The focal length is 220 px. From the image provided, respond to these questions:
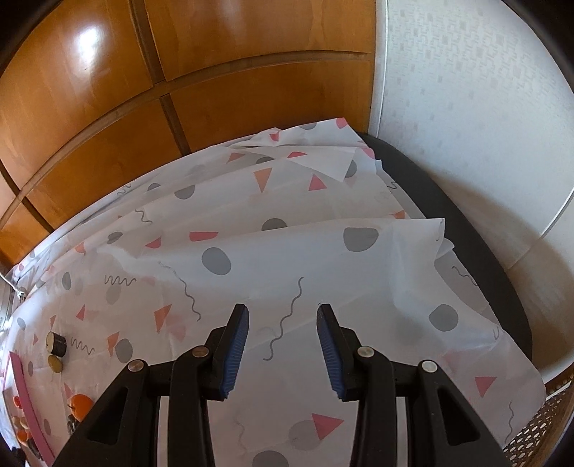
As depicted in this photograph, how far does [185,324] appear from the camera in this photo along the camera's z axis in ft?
0.666

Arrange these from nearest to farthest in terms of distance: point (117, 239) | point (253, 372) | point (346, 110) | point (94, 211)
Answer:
point (253, 372)
point (117, 239)
point (94, 211)
point (346, 110)

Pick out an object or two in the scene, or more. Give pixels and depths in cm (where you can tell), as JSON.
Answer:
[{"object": "small orange", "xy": [80, 403]}, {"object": "patterned cloth", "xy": [287, 259], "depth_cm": 19.8}]

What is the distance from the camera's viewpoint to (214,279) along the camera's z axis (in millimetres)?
219

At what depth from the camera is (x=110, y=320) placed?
211 millimetres

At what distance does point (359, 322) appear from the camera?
0.188 m

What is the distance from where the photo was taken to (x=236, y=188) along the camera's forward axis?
275 millimetres

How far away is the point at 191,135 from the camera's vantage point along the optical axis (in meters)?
0.319

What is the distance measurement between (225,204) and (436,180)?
1.179 ft

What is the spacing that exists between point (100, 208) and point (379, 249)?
0.458 meters

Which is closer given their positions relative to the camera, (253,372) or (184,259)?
(253,372)

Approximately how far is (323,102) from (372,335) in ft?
1.295

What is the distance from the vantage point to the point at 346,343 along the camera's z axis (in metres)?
0.083

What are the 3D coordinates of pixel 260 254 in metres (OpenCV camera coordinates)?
(-0.019, 0.003, 0.200)

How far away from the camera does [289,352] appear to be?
181 millimetres

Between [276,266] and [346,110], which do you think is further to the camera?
[346,110]

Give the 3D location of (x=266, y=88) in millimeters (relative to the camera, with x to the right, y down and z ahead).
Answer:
(-26, -271, 298)

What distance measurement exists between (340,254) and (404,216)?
0.140 m
